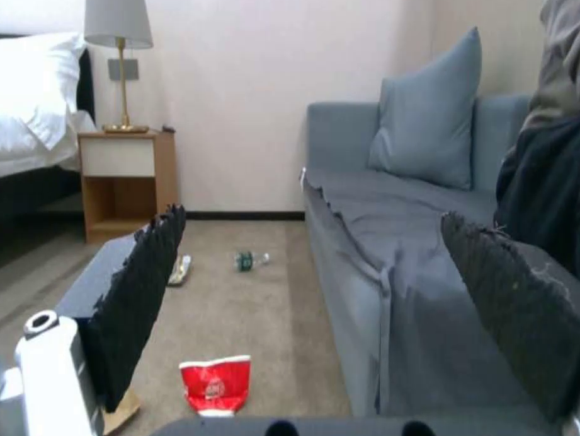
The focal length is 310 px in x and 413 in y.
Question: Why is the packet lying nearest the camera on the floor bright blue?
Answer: It isn't blue; it's red and white.

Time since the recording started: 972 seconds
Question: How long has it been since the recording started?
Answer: 972 seconds

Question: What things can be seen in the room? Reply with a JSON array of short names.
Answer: ["bed", "pillow", "lamp", "nightstand", "sofa", "cushion", "bottle", "red packet", "person"]

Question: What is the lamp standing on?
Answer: The nightstand next to the bed

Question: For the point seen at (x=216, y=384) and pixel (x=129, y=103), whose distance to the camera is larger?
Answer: Of the point seen at (x=216, y=384) and pixel (x=129, y=103), the one farther from the camera is pixel (x=129, y=103).

